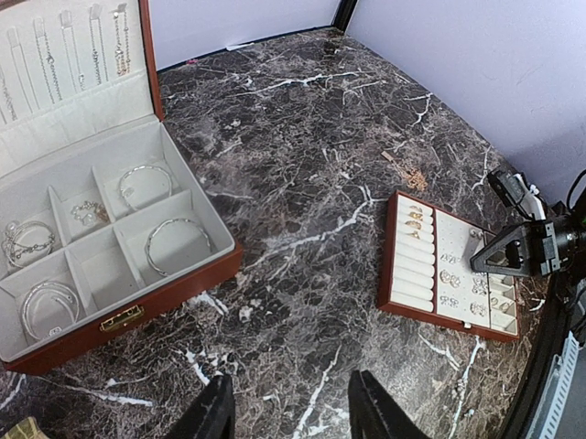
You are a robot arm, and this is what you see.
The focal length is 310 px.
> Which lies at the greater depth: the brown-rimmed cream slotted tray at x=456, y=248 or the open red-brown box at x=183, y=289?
It's the brown-rimmed cream slotted tray.
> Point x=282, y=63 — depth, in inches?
Estimated at 20.6 inches.
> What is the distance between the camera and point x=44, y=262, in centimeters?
22.9 centimeters.
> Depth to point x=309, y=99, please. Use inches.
Its depth is about 18.9 inches.
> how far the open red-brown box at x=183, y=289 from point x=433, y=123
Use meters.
0.528 meters
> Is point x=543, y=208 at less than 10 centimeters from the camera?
Nope
